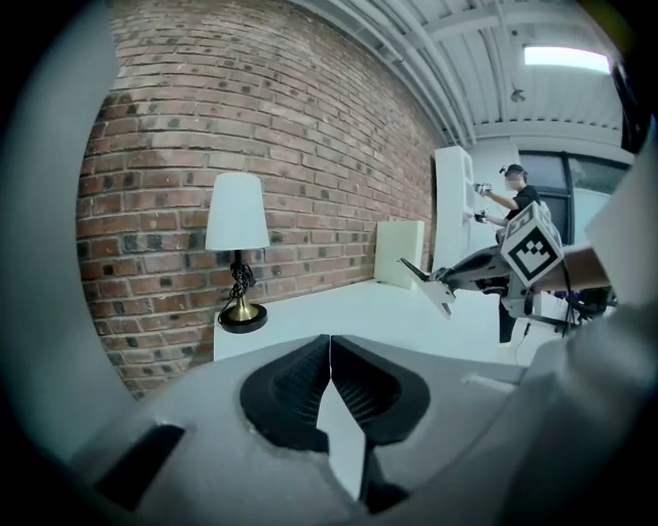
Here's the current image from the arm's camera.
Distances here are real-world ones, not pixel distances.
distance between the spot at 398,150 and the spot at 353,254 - 83.9 cm
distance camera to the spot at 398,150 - 90.2 cm
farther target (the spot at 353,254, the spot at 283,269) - The spot at 353,254
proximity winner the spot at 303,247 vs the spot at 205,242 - The spot at 205,242
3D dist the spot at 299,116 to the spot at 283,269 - 60.9 cm
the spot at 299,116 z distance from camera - 47.8 cm
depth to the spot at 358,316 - 46.4 cm
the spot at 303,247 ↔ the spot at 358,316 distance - 32.1 cm
